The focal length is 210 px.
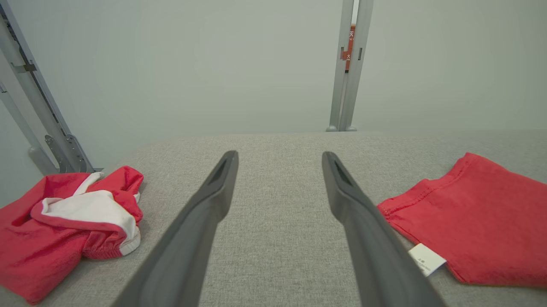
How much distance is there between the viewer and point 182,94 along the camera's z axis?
2.280 ft

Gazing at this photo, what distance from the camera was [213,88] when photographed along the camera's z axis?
2.245ft

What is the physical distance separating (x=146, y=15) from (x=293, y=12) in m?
0.417

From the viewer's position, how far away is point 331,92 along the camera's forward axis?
2.261 feet

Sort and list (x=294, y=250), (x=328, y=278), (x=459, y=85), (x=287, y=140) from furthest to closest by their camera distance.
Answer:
(x=459, y=85) > (x=287, y=140) > (x=294, y=250) > (x=328, y=278)

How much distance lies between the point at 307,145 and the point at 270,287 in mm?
247

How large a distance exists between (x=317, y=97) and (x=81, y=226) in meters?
0.653

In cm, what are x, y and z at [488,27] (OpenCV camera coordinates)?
(63.0, -34.9, 56.9)

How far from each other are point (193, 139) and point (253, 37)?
370mm

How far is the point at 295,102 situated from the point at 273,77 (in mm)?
113

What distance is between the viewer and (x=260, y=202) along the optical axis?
0.862 ft

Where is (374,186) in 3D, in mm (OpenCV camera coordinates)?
(137, 54, 278)

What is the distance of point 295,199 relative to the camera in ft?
0.866

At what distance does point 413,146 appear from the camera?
14.60 inches

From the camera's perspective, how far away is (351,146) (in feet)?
1.232

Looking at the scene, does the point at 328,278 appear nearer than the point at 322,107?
Yes

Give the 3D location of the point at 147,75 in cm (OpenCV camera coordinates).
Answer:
(-40.4, -22.9, 66.2)

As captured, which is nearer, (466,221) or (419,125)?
(466,221)

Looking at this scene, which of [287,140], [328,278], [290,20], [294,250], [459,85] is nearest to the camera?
[328,278]

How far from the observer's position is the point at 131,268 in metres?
0.199

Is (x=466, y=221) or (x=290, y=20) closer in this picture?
(x=466, y=221)

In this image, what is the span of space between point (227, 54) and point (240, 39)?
61 millimetres

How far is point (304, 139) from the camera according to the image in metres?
0.408
